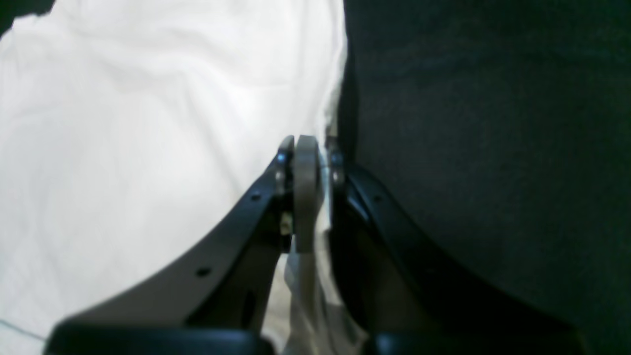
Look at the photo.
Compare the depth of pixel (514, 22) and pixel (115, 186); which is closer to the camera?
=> pixel (514, 22)
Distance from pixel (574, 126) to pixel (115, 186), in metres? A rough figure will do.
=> about 0.27 m
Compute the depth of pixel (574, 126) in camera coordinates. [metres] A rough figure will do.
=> about 0.13 m
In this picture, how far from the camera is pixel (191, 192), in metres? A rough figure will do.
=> about 0.17 m
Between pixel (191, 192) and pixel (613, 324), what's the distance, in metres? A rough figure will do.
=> about 0.23 m
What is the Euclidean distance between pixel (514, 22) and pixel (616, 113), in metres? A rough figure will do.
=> about 0.07 m
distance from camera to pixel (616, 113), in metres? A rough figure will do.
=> about 0.13 m
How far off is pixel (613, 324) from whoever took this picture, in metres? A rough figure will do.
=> about 0.12 m
